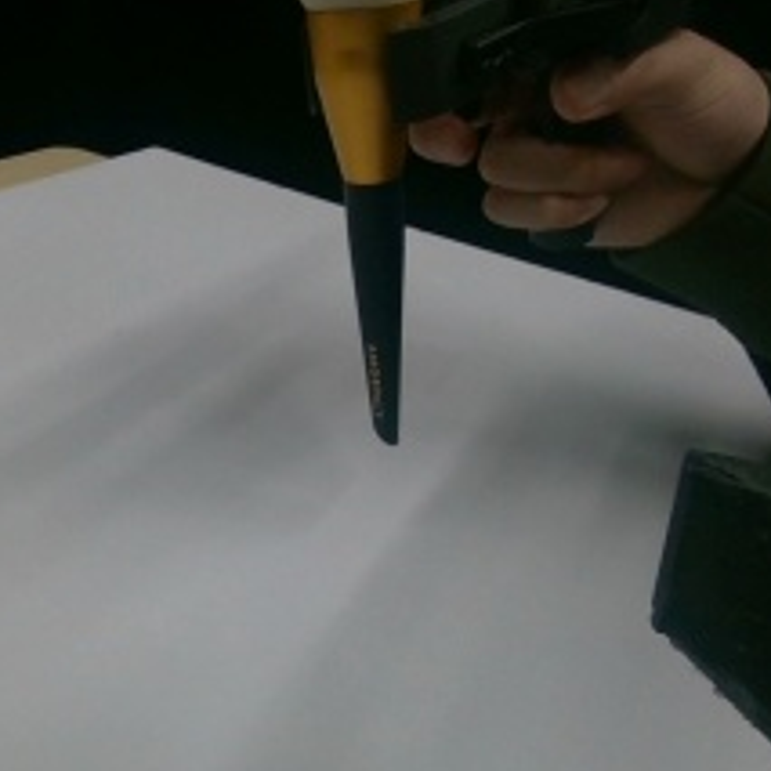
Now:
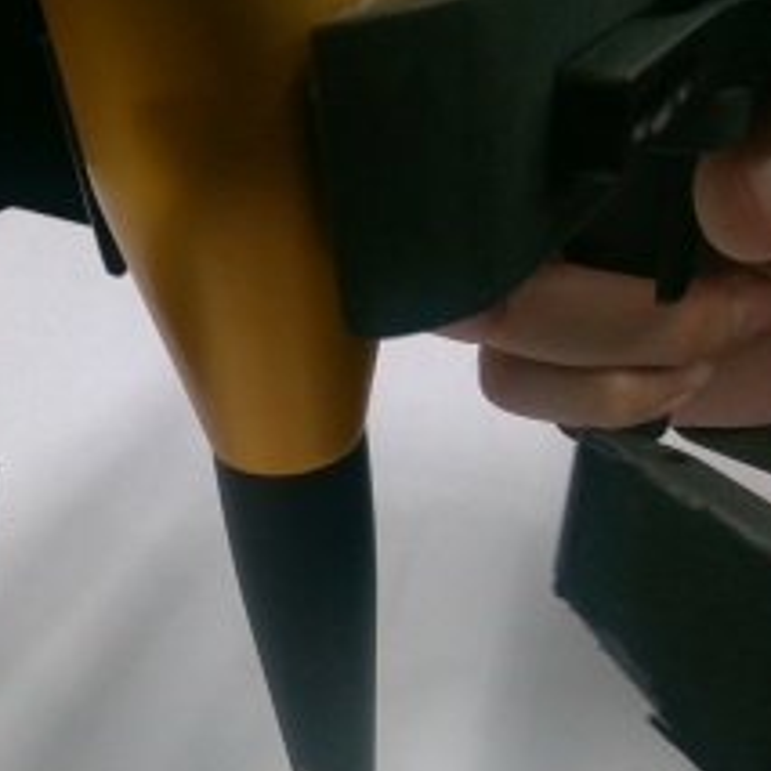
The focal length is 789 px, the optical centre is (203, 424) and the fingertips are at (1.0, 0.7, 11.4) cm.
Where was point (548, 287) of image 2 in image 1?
[512, 147]
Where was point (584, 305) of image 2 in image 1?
[530, 157]
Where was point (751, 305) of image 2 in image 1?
[624, 162]
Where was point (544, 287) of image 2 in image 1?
[510, 147]
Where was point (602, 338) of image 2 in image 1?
[539, 175]
